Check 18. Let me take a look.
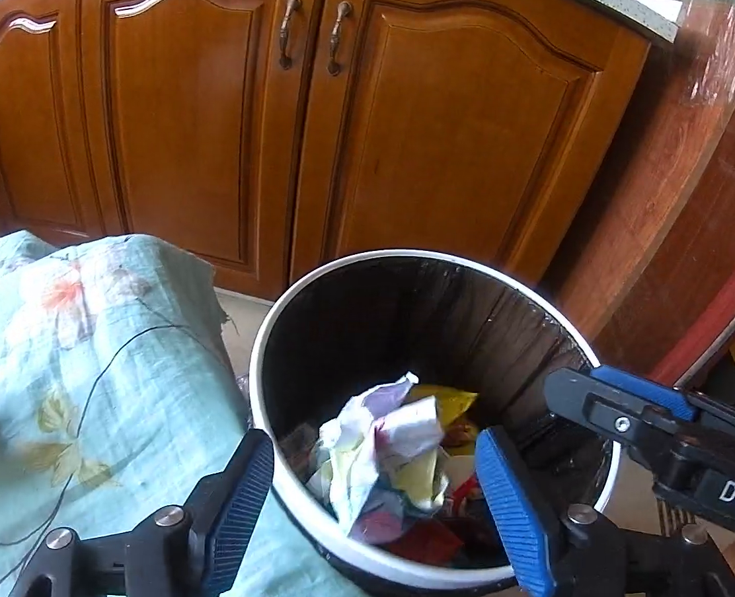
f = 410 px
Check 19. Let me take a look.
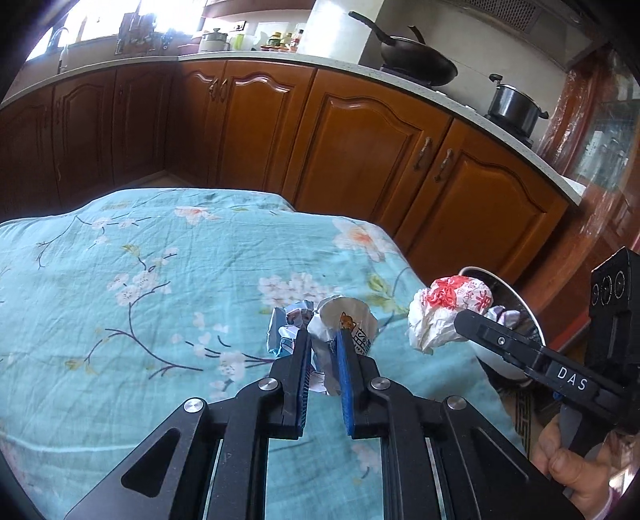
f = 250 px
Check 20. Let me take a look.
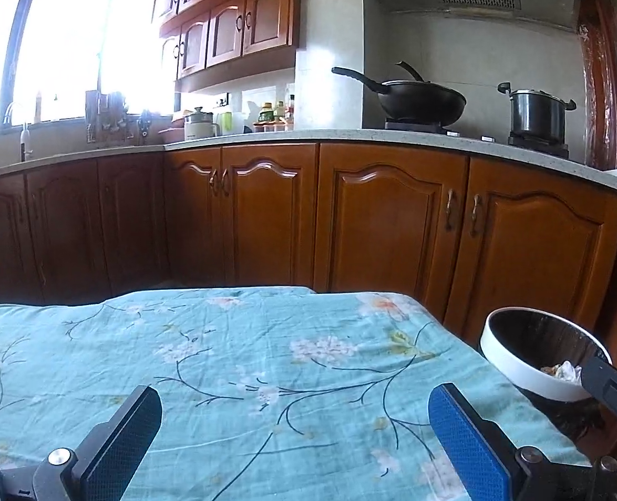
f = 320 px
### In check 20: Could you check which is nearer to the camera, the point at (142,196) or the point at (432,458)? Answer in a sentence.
Of the point at (142,196) and the point at (432,458), the camera is closer to the point at (432,458).

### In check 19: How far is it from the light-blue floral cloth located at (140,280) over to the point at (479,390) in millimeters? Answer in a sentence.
A string stretched from the light-blue floral cloth located at (140,280) to the point at (479,390) would measure 364 mm.

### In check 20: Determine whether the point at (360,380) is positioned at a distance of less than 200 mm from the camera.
no

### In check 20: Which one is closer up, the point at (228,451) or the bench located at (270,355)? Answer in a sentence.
Of the two, the point at (228,451) and the bench located at (270,355), the one nearest the camera is the point at (228,451).

